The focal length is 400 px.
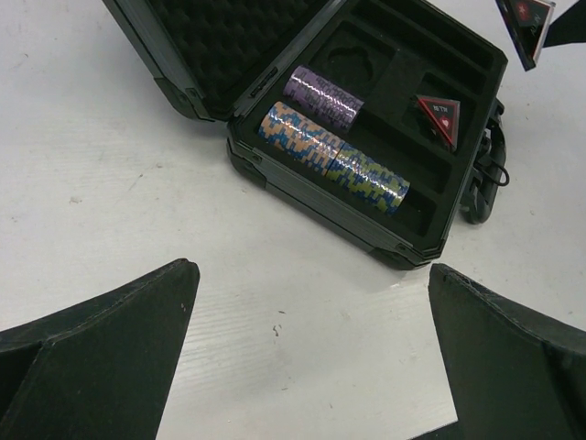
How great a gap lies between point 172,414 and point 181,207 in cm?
16.2

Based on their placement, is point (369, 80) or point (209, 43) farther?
point (369, 80)

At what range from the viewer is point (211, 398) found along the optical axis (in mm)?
292

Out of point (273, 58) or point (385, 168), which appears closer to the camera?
point (385, 168)

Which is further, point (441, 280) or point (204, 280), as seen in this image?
point (204, 280)

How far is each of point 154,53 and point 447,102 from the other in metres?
0.289

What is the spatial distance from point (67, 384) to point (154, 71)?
0.285 meters

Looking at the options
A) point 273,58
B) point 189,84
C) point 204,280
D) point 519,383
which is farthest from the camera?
point 273,58

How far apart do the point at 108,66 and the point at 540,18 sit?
15.09 inches

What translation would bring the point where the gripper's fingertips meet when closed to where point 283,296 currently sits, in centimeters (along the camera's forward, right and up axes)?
(18.8, -1.5, -4.6)

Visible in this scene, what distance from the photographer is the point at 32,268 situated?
0.993 ft

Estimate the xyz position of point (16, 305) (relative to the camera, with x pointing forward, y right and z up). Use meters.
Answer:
(0.290, -0.193, -0.060)

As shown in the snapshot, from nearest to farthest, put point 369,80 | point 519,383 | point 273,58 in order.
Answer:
point 519,383 → point 273,58 → point 369,80

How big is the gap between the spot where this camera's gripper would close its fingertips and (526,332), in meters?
0.083

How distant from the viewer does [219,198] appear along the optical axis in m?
0.361

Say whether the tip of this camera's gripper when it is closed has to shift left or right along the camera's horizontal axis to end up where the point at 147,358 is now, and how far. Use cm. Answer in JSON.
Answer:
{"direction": "left", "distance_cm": 4.7}

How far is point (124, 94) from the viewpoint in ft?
1.256

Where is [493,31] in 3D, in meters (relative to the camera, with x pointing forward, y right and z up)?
(0.588, 0.311, 0.291)

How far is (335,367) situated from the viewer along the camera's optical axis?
0.322 m

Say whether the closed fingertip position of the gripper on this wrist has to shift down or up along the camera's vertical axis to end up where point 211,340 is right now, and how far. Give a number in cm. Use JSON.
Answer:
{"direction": "down", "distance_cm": 7.4}

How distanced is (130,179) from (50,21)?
187 mm

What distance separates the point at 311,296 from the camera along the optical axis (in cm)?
34.3

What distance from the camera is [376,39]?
0.429m

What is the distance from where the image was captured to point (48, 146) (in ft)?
1.128

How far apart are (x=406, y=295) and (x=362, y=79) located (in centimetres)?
22.8

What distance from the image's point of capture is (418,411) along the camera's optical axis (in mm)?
322

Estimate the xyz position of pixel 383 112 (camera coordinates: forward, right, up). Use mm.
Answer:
(380, 88, 104)
